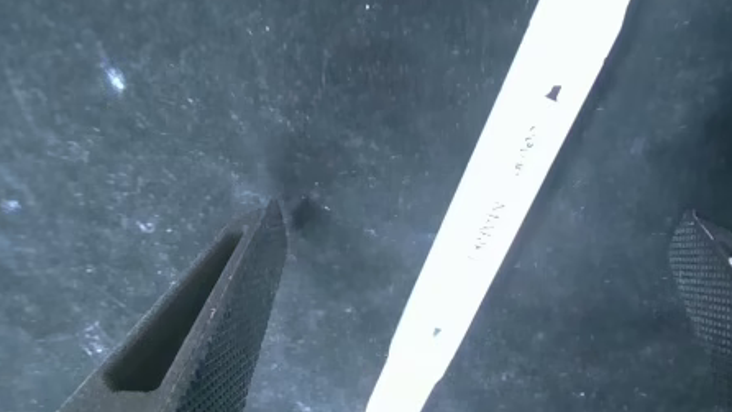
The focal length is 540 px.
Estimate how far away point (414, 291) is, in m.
0.13
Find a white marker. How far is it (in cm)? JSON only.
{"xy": [581, 7], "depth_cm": 9.6}
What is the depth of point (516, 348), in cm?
14.8
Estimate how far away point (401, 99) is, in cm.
11.7
